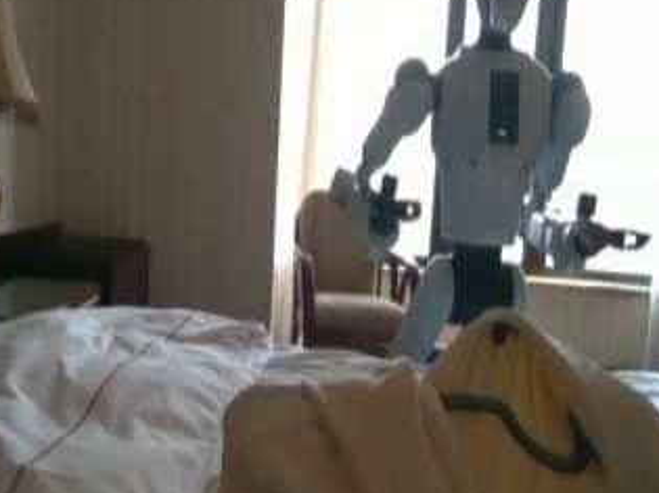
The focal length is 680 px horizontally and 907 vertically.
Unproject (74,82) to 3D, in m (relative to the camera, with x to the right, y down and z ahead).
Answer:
(-1.298, -0.629, 3.329)

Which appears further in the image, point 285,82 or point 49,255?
point 285,82

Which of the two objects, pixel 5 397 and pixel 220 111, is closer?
pixel 5 397

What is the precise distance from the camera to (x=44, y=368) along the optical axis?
95.6 centimetres

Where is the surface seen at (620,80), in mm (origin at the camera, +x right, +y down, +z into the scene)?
(1837, -792, 4754)

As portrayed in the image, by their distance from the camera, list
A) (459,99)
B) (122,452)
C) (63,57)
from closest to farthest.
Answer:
(122,452) < (459,99) < (63,57)

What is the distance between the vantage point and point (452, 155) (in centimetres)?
187.1

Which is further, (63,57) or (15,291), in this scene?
(63,57)

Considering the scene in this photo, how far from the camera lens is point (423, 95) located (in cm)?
187.8

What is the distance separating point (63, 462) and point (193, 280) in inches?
105.36

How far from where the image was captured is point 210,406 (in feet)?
3.362

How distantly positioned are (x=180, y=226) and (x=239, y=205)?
304mm

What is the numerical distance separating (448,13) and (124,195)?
238.0cm

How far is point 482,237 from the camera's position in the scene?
74.13 inches

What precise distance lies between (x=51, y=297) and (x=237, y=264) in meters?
1.404

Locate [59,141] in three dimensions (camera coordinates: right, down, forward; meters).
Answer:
(-1.373, -0.408, 3.310)

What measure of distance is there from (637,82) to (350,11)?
73.76 inches

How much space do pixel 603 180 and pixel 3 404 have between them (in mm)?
4480

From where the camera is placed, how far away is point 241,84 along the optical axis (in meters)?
3.411

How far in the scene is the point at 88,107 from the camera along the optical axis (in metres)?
3.329

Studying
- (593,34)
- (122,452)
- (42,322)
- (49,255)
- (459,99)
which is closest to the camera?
(122,452)

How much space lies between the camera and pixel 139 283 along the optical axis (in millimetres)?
3041

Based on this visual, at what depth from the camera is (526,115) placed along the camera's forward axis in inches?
73.47
